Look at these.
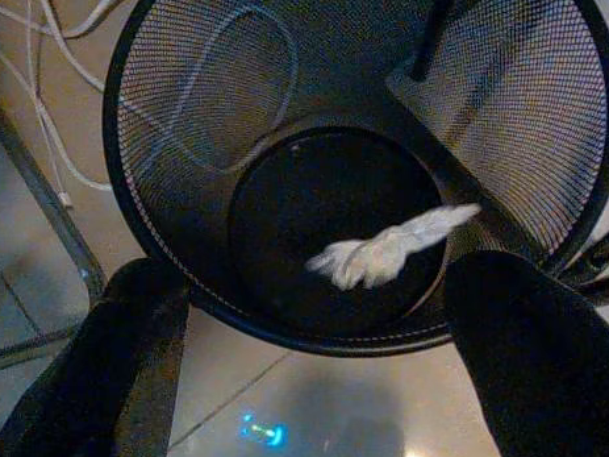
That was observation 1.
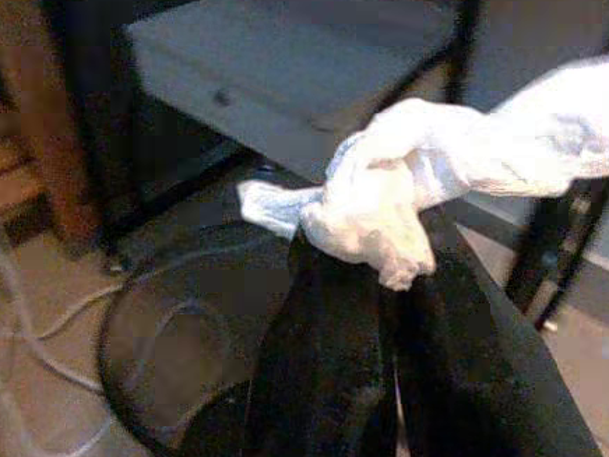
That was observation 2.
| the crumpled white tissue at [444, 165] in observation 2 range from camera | 0.073 m |
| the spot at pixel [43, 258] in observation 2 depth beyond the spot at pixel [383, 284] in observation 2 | 0.824 m |
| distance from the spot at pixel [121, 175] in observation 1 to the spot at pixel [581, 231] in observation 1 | 0.228 m |
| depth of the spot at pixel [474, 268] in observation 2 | 0.070 m |
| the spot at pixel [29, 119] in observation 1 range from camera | 0.564 m |
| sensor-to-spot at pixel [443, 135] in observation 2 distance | 0.073 m |
